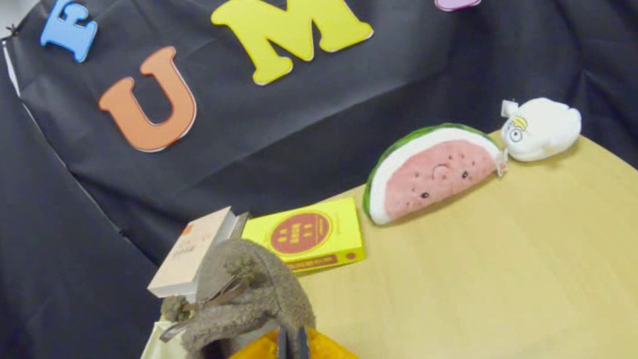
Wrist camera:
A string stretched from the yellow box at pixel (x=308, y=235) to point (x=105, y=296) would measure 0.863 metres.
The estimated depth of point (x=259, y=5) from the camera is 0.618 metres.
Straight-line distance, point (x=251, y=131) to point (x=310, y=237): 0.417 metres.
